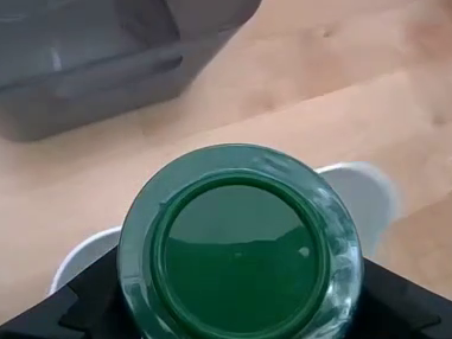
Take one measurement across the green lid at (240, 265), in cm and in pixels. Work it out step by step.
Physical size ≈ 4.5 cm
Edges: (129, 310), (353, 220)
Apparent size = √((353 - 129)² + (310 - 220)²) = 241 px
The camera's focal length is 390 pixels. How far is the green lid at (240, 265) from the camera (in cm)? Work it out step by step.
Distance = focal length × physical size / apparent size = 390 × 4.5 / 241 = 7.3 cm
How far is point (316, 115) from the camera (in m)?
0.246
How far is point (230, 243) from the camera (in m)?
0.071
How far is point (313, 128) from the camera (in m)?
0.244
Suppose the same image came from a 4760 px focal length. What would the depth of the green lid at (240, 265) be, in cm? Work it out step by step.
Distance = focal length × physical size / apparent size = 4760 × 4.5 / 241 = 88.9 cm
